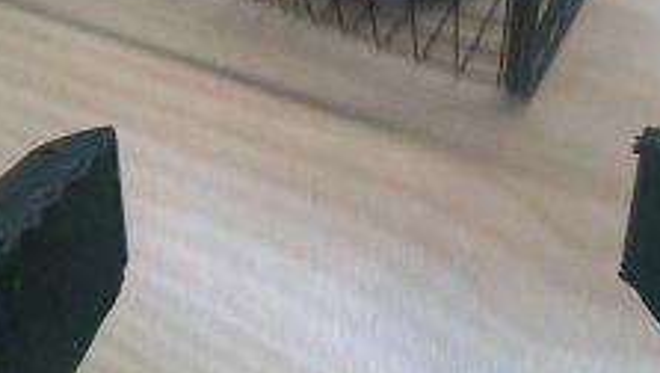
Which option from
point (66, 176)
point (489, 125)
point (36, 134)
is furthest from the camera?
point (36, 134)

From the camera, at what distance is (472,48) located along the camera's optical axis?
19.8 cm

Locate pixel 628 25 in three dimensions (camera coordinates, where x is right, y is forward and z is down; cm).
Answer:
(9.2, 19.4, -4.9)

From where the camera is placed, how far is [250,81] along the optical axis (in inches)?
8.05

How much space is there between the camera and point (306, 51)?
20.9 cm

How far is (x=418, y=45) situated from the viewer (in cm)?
20.3

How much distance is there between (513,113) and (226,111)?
0.086 metres

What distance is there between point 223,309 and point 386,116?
0.072 m

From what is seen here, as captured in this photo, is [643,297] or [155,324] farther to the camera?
[155,324]

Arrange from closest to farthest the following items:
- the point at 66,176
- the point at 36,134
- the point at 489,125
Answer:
the point at 66,176 < the point at 489,125 < the point at 36,134

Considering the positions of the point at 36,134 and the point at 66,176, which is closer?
the point at 66,176

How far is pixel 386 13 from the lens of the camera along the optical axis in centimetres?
21.3

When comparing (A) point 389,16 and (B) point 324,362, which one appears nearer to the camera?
(B) point 324,362

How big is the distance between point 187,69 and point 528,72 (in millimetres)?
108

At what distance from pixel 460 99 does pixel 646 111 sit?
1.98 inches

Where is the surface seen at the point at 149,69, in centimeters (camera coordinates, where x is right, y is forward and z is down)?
(-6.1, 21.5, -4.0)

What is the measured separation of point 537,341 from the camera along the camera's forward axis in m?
0.146

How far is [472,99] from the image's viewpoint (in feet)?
0.614

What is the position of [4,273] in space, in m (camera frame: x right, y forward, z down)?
(-0.032, 0.064, 0.009)

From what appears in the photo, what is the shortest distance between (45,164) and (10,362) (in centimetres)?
2.7

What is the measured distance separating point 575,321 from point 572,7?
0.104 m

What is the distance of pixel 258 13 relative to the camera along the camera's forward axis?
22.4 cm

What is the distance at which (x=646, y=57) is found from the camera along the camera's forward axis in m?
0.186
